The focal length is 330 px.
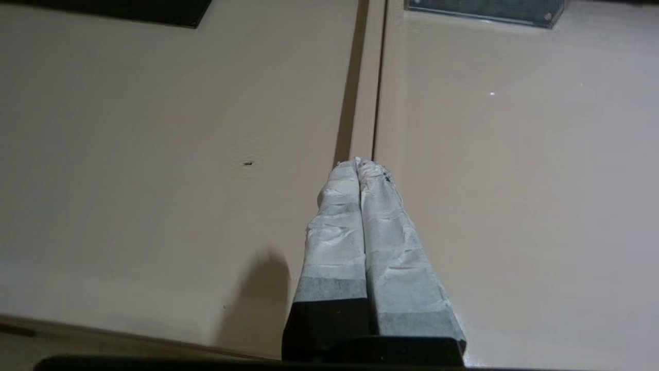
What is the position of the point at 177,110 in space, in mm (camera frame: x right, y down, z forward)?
(-117, -58, 251)

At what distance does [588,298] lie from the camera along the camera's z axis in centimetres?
21.9

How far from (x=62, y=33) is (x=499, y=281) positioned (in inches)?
15.92

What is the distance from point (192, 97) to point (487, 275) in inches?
9.95

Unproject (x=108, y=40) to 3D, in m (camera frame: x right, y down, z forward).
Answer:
(-0.192, -0.126, 0.283)

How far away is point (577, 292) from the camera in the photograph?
220 mm

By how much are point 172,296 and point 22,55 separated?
10.01 inches

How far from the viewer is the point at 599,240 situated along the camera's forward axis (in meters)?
0.24

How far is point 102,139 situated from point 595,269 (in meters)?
0.36

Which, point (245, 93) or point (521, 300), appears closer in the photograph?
point (521, 300)

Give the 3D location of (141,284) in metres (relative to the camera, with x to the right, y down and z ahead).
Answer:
(-0.113, 0.058, 0.195)

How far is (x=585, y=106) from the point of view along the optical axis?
11.78 inches

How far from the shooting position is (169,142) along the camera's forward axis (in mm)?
238

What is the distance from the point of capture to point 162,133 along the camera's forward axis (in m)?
0.24

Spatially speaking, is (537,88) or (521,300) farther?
(537,88)

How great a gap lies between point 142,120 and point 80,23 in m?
0.13

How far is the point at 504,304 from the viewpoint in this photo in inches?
8.43

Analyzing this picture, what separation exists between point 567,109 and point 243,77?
0.29 metres

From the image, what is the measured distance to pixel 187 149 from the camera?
0.24 metres

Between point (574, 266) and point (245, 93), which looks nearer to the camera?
point (574, 266)

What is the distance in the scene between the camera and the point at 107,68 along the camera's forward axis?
0.27 metres
